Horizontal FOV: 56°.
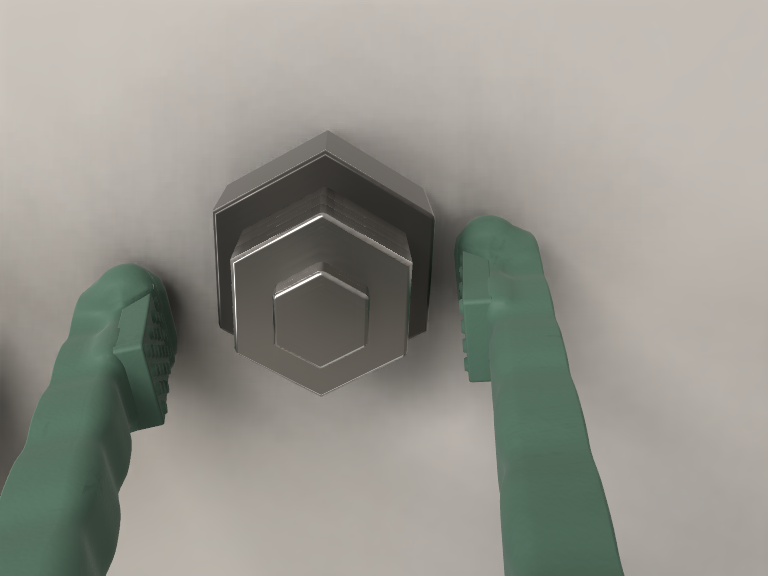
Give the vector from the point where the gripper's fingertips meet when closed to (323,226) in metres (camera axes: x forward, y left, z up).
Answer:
(-0.044, -0.006, 0.012)

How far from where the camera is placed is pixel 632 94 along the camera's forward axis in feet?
0.532

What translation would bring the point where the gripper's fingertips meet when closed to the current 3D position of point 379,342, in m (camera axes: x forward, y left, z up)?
(-0.034, -0.016, -0.010)

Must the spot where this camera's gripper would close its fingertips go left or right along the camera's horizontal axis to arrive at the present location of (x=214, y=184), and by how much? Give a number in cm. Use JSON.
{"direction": "left", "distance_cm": 2.2}

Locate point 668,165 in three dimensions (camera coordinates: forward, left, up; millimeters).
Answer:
(169, -66, 28)

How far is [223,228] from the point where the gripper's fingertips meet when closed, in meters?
0.033

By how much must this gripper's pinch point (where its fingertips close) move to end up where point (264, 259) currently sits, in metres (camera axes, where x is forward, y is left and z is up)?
(-0.042, 0.005, 0.006)

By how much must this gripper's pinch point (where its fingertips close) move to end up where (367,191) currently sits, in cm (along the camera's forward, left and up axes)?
(-2.7, -1.3, 2.0)

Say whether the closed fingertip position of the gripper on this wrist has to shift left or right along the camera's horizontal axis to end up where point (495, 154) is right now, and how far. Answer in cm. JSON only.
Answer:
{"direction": "right", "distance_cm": 4.2}

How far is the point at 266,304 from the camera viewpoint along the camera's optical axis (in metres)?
0.134

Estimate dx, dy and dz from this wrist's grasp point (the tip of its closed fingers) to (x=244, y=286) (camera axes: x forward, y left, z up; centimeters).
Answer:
(-4.0, 0.9, 0.1)

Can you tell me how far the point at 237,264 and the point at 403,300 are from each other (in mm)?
31

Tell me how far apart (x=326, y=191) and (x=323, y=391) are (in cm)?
3.9

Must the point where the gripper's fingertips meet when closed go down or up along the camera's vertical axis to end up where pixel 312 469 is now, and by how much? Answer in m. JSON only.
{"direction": "down", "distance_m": 0.048}

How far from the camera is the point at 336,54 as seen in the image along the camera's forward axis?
0.512 feet

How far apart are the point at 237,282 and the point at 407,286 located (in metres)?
0.031

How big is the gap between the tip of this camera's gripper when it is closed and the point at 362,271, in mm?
42

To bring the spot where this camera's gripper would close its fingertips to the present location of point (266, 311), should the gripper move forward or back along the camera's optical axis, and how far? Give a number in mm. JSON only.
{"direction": "back", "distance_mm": 38}

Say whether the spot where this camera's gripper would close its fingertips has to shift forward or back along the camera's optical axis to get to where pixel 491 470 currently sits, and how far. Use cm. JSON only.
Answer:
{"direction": "forward", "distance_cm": 2.7}

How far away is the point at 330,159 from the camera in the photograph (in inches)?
5.61
